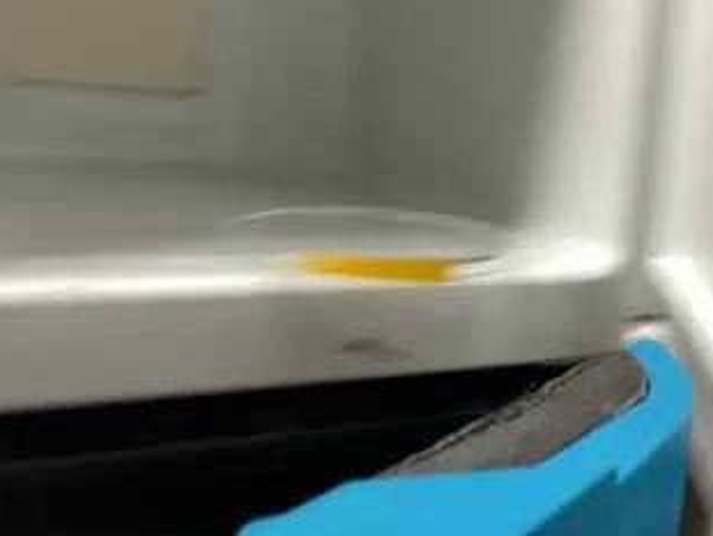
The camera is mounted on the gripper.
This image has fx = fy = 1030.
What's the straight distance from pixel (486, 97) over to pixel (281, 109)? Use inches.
around 6.3 inches
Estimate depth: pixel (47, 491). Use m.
around 0.301 metres
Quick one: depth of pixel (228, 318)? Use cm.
around 31.2 centimetres
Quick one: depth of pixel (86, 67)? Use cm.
around 54.2 centimetres
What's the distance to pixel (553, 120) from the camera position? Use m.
around 0.403 metres
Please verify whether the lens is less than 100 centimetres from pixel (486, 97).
yes
